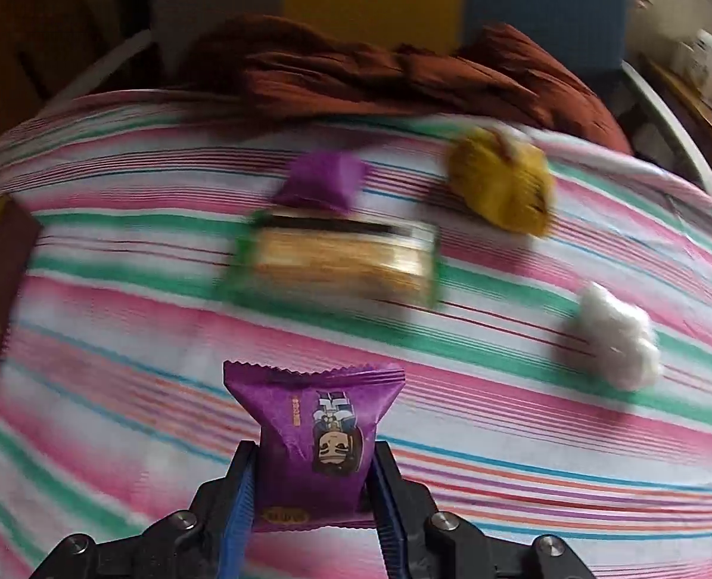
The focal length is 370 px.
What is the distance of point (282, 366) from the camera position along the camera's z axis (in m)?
0.17

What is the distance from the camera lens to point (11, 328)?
18.5 cm

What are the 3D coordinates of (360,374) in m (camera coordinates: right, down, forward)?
(0.001, 0.026, 0.110)

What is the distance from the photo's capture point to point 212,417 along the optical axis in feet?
0.51

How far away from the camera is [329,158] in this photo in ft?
0.70

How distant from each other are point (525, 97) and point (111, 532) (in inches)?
16.14

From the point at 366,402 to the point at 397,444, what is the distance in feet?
0.21

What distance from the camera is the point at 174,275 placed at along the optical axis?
0.661ft

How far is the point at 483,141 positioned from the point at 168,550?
235 millimetres

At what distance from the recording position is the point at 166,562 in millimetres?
49

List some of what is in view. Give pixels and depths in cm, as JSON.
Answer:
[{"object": "striped cloth", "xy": [559, 504], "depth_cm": 13.8}, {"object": "purple packet", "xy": [315, 444], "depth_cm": 9.3}, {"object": "green-edged snack pack", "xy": [339, 265], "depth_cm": 18.1}, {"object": "white wad", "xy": [615, 337], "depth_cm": 16.0}, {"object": "yellow wrapper", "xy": [503, 185], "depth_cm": 20.1}]

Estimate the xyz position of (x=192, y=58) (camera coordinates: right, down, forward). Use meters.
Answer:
(-0.161, -0.258, 0.309)

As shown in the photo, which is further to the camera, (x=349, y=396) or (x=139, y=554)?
(x=349, y=396)

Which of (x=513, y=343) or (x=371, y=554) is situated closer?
(x=371, y=554)

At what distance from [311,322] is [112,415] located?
0.12 metres

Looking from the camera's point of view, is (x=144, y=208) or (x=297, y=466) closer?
(x=297, y=466)

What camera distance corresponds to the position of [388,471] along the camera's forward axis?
0.302 feet

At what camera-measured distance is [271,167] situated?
25.4 centimetres
